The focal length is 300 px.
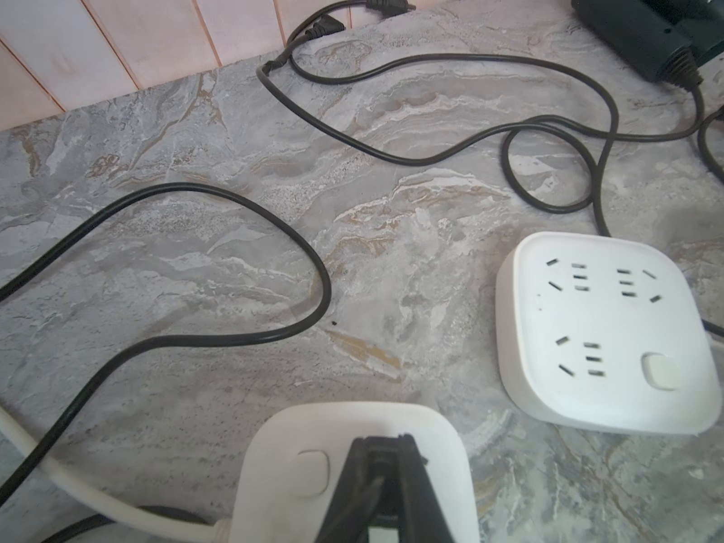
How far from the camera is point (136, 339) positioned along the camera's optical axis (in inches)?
7.19

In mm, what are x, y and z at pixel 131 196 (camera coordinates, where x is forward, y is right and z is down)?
(223, -158, -48)

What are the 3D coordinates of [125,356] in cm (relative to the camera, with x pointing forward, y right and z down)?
(17.8, -13.0, 4.5)

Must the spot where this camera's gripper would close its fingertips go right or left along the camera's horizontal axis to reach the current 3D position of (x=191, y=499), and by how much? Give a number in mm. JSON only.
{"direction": "left", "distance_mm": 87}

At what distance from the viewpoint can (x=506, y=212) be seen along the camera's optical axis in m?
0.210

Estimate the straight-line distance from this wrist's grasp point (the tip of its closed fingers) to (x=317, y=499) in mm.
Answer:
37

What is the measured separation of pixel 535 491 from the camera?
14.1 centimetres

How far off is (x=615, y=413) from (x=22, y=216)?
0.368 m

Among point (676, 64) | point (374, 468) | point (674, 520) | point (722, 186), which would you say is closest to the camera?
point (374, 468)

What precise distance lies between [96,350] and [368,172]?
0.641 feet

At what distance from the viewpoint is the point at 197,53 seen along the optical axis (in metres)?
0.305

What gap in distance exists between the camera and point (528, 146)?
0.773 ft

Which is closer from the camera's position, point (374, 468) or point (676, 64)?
point (374, 468)

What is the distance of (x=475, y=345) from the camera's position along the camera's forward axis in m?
0.171

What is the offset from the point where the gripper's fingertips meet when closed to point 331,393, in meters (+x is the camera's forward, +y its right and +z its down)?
(0.071, -0.023, 0.010)

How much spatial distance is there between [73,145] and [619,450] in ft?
1.336

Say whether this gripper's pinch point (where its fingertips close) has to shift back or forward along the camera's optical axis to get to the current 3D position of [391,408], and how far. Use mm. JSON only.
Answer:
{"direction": "forward", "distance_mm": 27}

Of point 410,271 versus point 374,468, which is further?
point 410,271

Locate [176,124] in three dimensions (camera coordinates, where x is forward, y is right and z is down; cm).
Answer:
(25.7, -14.7, -10.9)

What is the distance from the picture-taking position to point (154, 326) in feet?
0.608

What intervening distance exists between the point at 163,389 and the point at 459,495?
6.14 inches

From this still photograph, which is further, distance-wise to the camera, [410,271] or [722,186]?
[722,186]

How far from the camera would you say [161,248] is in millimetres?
208

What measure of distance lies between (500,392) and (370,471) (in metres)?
0.109

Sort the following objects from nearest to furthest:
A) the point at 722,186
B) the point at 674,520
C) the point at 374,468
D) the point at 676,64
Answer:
the point at 374,468 → the point at 674,520 → the point at 722,186 → the point at 676,64

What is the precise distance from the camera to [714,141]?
23.2 centimetres

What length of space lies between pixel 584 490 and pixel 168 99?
38.2 centimetres
